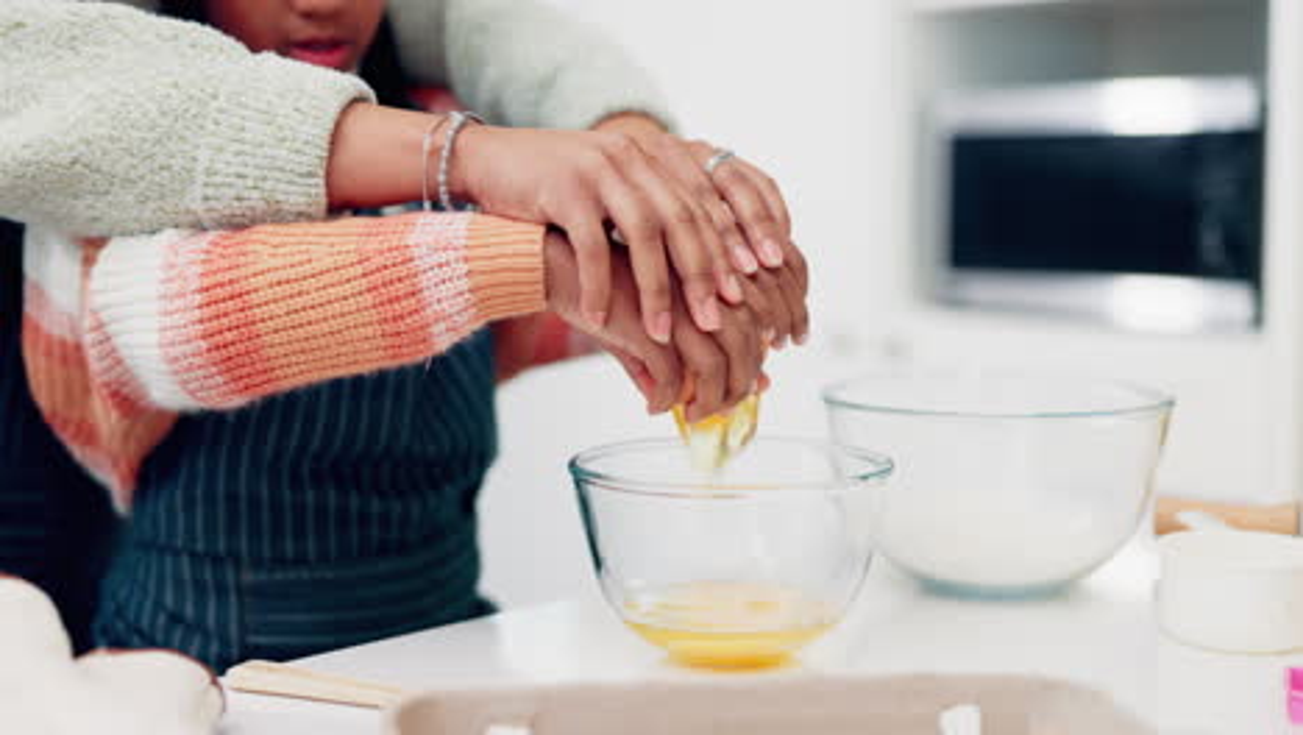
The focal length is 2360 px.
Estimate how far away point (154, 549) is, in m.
1.66
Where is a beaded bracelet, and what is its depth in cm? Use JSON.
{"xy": [449, 148], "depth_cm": 142.1}
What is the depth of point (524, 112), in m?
1.70
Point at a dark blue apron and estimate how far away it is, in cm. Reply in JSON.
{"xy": [310, 519], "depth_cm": 166.2}
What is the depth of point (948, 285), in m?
2.96
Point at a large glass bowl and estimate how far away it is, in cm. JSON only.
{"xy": [1003, 471], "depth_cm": 145.1}
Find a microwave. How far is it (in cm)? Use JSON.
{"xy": [1098, 201], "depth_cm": 271.9}
